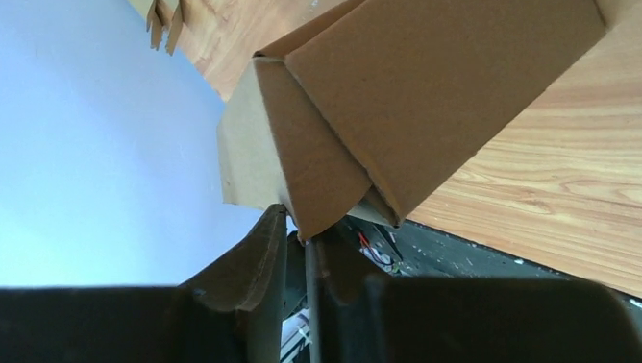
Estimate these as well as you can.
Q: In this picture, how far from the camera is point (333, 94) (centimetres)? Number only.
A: 9.8
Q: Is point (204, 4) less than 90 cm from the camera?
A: yes
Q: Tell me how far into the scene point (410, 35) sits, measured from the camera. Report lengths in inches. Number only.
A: 4.0
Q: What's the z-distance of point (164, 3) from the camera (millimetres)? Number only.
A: 537
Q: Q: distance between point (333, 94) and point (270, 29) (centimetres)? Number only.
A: 26.0
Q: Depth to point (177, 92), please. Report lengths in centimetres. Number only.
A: 75.6
